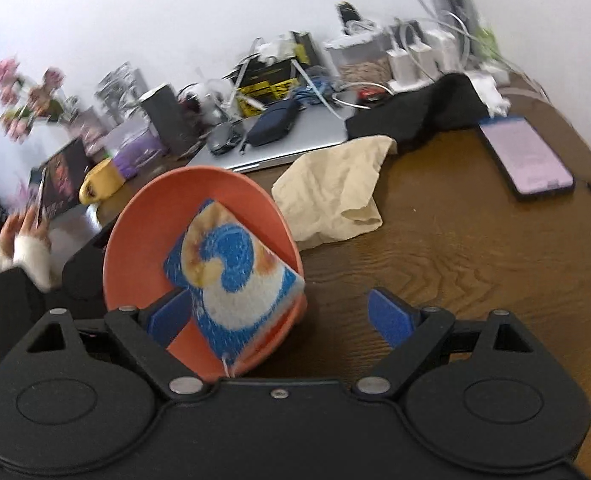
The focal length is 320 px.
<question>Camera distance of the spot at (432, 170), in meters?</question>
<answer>about 0.315 meters</answer>
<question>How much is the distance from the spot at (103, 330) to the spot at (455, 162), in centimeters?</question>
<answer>about 34.4 centimeters</answer>
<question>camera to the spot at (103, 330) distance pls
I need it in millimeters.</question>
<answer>about 78 millimeters</answer>
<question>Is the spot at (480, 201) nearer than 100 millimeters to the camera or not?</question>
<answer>nope</answer>
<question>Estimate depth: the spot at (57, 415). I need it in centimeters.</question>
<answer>about 3.9 centimeters</answer>
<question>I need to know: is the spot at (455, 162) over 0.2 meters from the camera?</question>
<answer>yep</answer>
